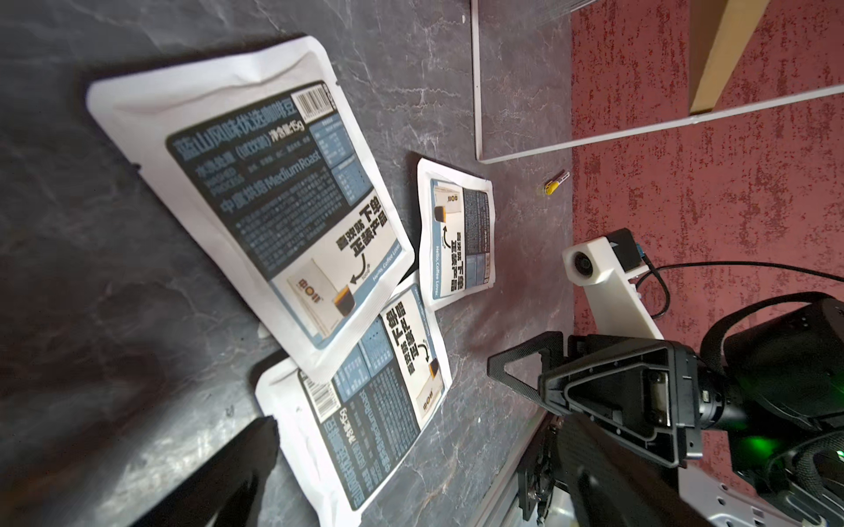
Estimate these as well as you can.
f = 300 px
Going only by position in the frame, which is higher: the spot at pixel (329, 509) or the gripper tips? The gripper tips.
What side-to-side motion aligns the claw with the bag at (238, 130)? 6.8 centimeters to the left.
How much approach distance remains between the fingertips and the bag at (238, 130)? Approximately 5.8 centimeters.
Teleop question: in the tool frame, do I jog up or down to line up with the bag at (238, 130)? Up.
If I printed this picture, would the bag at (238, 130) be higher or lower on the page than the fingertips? Higher.
